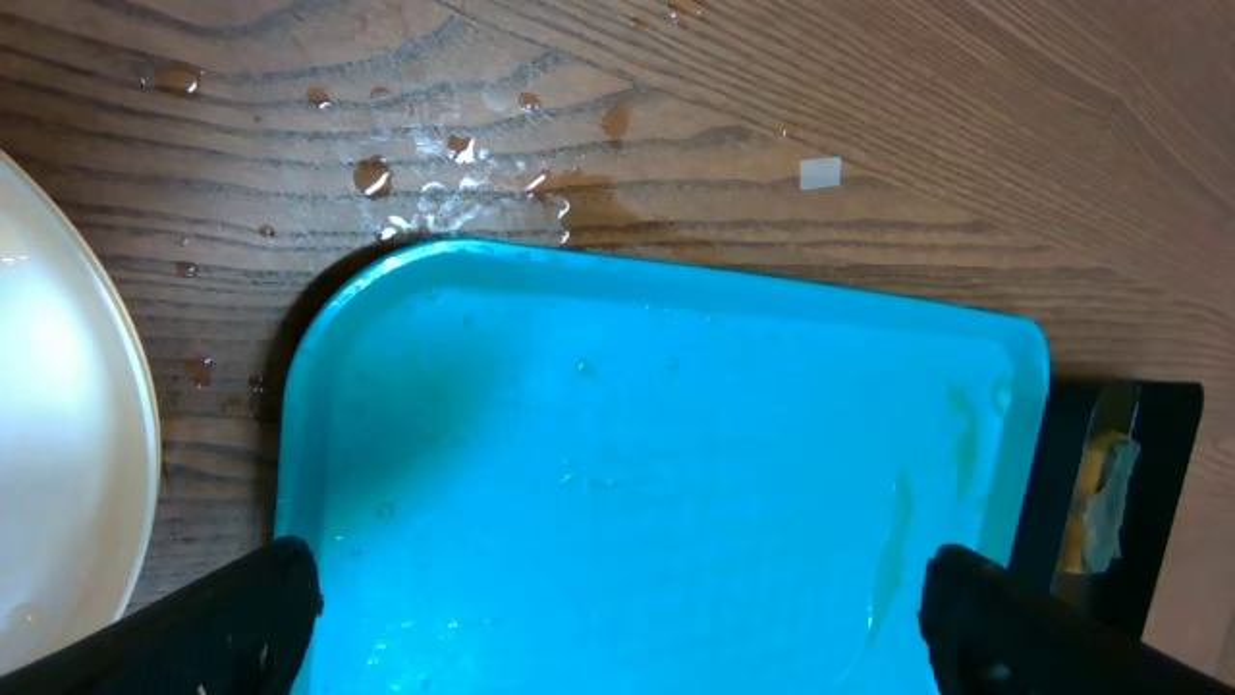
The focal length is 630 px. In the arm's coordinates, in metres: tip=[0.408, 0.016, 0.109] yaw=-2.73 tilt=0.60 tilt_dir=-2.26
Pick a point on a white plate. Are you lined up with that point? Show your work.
White plate: at (80, 414)
Going straight down, the gripper lands at: (421, 394)
Offset right in the picture ≈ -0.079 m
Offset up in the picture ≈ 0.008 m, after correcting for the viewing angle (in raw pixels, the point is below the landing spot)
Picture right, in the arm's axes = (cos(yaw), sin(yaw)) = (cos(-2.73), sin(-2.73)) = (-0.916, -0.400)
Picture up, in the arm's axes = (-sin(yaw), cos(yaw)) = (0.400, -0.916)
Move = offset right * picture right + offset up * picture up = -0.079 * (-0.916, -0.400) + 0.008 * (0.400, -0.916) = (0.076, 0.024) m
New position = tip + move = (0.408, 0.016) + (0.076, 0.024) = (0.484, 0.040) m
Distance to move = sqrt(0.076^2 + 0.024^2) = 0.080 m
Lined up (within 0.02 m)? 0.080 >= 0.02, so no
